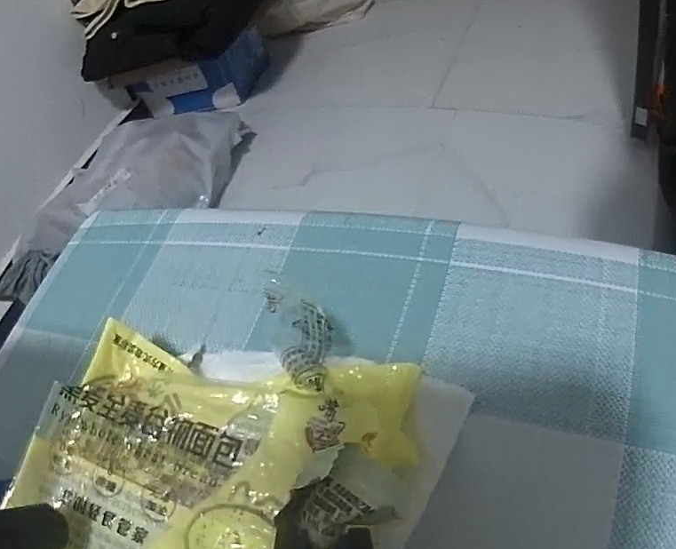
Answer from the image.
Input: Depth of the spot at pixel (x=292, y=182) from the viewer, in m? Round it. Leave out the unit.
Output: 1.01
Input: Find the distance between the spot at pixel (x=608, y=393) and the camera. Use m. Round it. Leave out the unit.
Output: 0.16
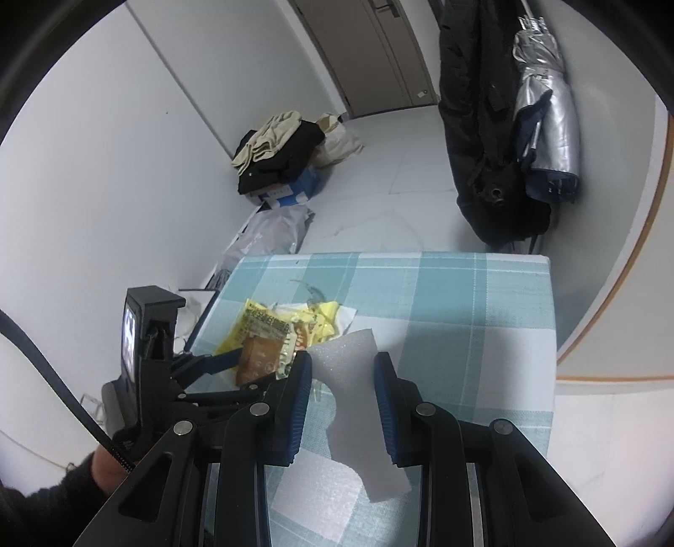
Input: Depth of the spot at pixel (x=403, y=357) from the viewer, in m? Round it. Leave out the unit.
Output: 0.22
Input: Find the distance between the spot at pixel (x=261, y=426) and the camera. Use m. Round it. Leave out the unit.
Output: 0.07
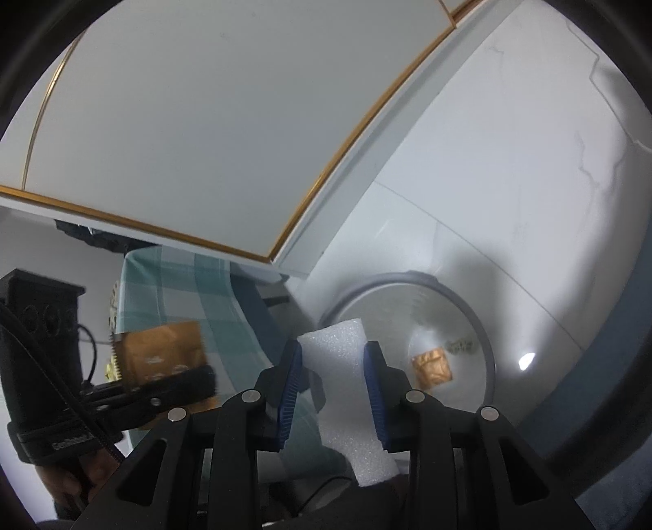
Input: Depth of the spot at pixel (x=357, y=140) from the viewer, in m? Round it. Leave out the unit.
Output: 0.46
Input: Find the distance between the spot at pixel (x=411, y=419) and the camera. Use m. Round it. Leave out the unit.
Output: 0.07
